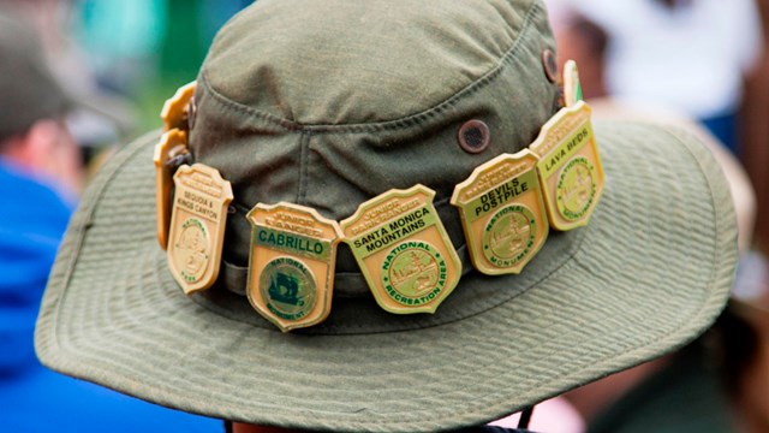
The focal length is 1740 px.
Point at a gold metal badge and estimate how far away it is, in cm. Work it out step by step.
Position in the image: (197, 226)
Edge pixels: (191, 292), (202, 164)
Apparent span = sqrt((202 - 191)^2 + (292 - 164)^2) = 128 px
Physical span: about 6.0 cm
Depth = focal length * physical span / apparent span = 1740 * 6.0 / 128 = 81.6 cm
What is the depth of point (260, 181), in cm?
78.7
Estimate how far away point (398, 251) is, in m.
0.78
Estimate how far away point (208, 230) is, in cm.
80.6
